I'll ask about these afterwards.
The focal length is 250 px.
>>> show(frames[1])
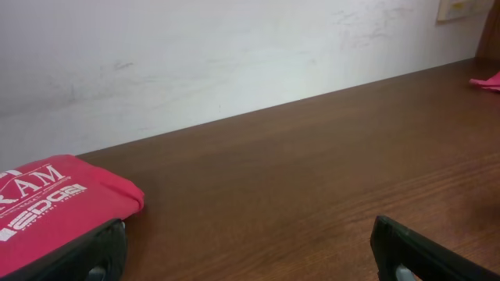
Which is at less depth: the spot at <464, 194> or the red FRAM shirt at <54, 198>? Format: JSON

{"result": "red FRAM shirt at <54, 198>"}

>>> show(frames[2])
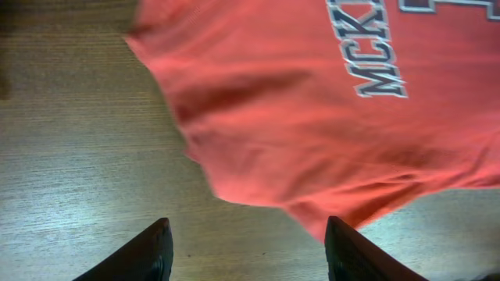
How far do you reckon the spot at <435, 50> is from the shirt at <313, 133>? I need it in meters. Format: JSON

{"result_m": 0.125}

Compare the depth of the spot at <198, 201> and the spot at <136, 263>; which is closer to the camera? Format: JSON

{"result": "spot at <136, 263>"}

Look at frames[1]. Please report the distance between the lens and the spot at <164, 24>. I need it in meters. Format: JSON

{"result_m": 0.514}

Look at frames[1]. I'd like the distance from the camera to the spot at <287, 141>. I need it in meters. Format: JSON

{"result_m": 0.508}

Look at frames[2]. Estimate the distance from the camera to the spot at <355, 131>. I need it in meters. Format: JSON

{"result_m": 0.233}

